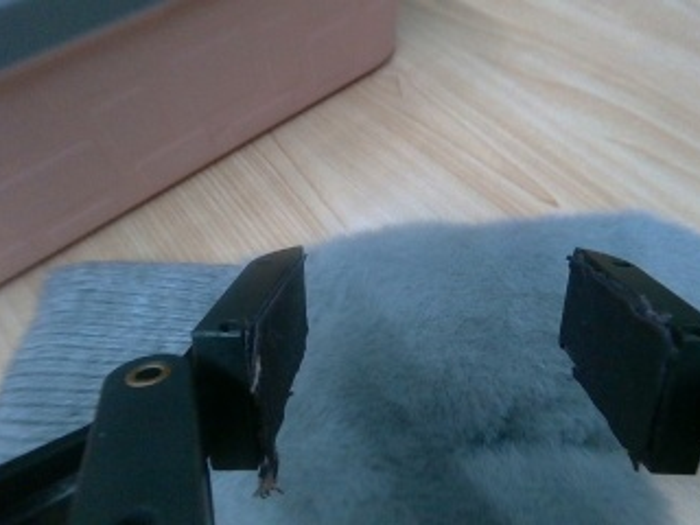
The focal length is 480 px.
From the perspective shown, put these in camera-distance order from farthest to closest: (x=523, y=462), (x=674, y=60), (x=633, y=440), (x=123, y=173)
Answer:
(x=674, y=60)
(x=123, y=173)
(x=523, y=462)
(x=633, y=440)

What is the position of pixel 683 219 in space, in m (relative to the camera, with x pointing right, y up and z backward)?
(0.133, 0.017, -0.178)

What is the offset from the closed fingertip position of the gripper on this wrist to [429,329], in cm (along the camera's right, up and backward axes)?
(0.1, -1.0, -0.3)

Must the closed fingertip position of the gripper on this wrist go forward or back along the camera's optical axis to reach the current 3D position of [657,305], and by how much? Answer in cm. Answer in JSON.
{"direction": "back", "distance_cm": 4.3}

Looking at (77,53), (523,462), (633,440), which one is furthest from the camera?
(77,53)

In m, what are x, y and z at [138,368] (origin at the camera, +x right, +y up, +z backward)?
(-0.029, -0.015, -0.068)

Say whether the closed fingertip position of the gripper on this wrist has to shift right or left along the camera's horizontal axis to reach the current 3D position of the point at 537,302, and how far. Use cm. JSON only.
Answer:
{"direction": "right", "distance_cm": 2.8}

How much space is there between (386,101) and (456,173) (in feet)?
0.179

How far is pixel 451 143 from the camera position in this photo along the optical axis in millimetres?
208

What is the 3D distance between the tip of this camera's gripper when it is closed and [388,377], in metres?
0.022

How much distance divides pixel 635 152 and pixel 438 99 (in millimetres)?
91

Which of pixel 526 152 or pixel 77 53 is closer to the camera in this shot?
pixel 77 53

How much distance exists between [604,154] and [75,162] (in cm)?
20.6

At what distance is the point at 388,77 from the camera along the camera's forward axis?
0.766 feet

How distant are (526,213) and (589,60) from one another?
10.8cm

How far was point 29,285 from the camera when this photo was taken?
18.7 cm

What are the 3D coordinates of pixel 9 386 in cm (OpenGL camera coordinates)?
(-11.2, -4.1, -16.5)

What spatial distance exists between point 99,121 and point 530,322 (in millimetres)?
149

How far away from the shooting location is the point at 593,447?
9.7cm

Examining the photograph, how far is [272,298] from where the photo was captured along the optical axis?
75 mm

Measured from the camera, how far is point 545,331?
109mm

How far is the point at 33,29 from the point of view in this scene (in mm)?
131

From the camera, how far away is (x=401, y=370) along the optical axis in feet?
0.366

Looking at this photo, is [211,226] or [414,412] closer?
[414,412]

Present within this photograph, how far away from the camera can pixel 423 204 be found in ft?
0.628

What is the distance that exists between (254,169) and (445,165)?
0.082 metres

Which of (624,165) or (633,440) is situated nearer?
(633,440)
